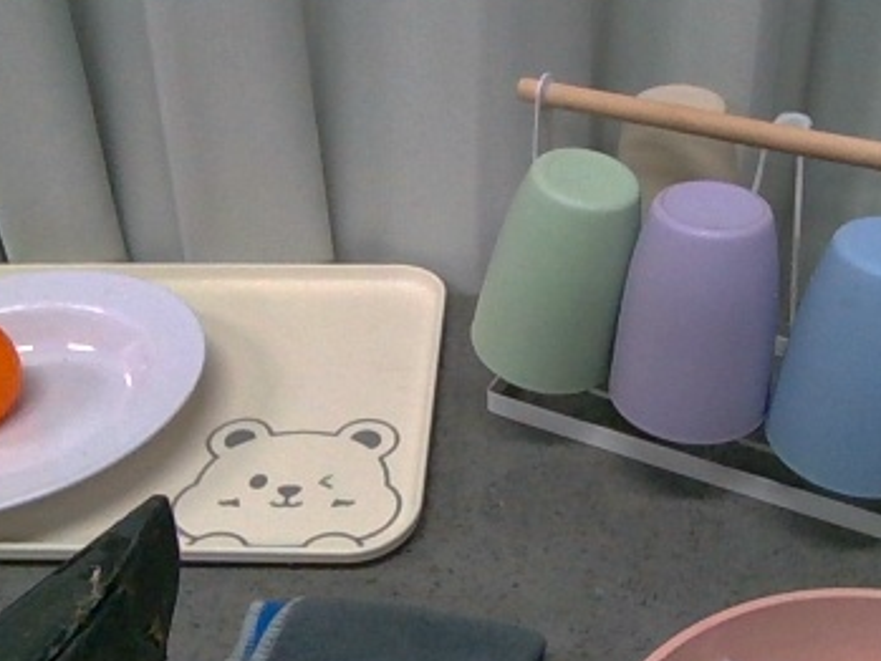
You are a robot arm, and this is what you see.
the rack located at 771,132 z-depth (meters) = 0.487
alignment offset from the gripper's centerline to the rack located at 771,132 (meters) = right: 0.128, then down: 0.105
